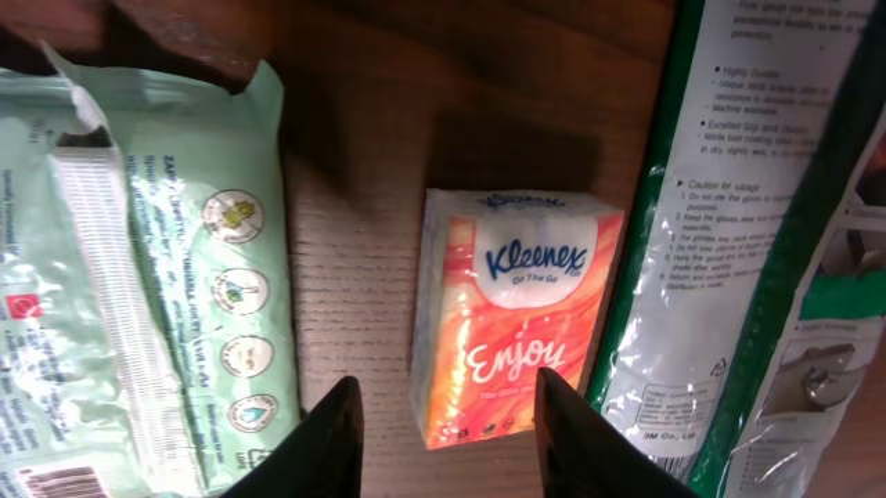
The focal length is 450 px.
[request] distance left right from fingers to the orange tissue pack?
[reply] 0.019 m to the right
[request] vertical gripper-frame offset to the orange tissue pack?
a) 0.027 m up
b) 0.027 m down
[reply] a)
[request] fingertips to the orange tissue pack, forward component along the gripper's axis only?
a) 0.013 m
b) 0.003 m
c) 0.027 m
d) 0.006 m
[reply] c)
